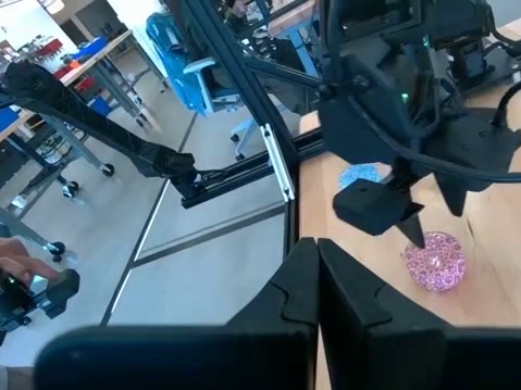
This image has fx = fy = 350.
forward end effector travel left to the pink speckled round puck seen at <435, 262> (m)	0.233
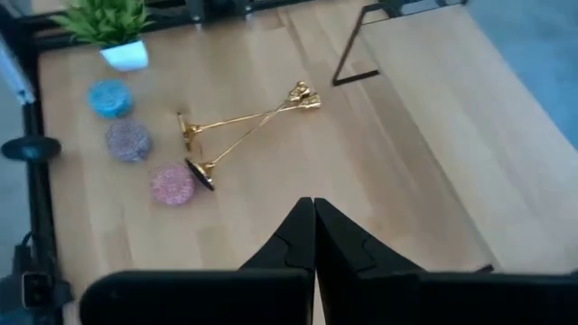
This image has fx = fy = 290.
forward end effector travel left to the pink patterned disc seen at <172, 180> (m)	0.299
